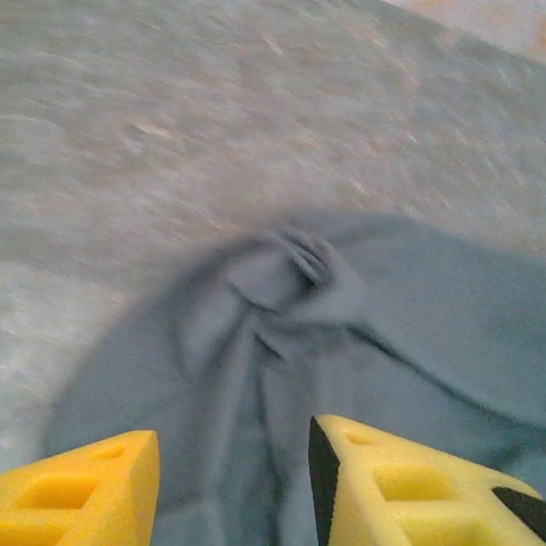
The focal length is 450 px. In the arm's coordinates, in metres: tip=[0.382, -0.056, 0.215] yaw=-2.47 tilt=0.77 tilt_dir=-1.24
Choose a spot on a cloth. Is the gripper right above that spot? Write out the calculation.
Cloth: at (398, 327)
Spot straight below the gripper: (139, 410)
Error right in the picture ≈ 0.196 m
Error up in the picture ≈ 0.059 m
Picture right, in the arm's axes = (cos(yaw), sin(yaw)) = (cos(-2.47), sin(-2.47)) = (-0.783, -0.622)
Picture up, in the arm's axes = (-sin(yaw), cos(yaw)) = (0.622, -0.783)
Move = error right · picture right + error up · picture up = 0.196 · (-0.783, -0.622) + 0.059 · (0.622, -0.783) = (-0.117, -0.168) m
New position = tip + move = (0.382, -0.056) + (-0.117, -0.168) = (0.265, -0.224) m
Length of the move = √((-0.117)² + (-0.168)²) = 0.205 m
Lined up (within 0.02 m)? 0.205 ≥ 0.02, so no
